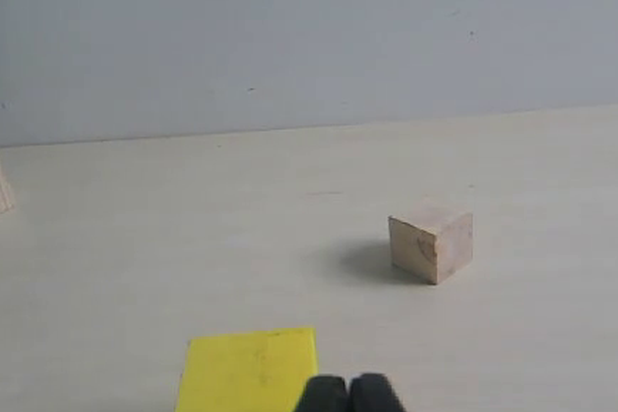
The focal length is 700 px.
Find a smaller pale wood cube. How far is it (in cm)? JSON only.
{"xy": [432, 237], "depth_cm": 43.8}
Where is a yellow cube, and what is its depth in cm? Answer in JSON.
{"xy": [245, 379], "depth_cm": 31.0}
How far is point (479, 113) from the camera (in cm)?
68.1
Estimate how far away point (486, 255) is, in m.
0.479
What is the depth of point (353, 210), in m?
0.549
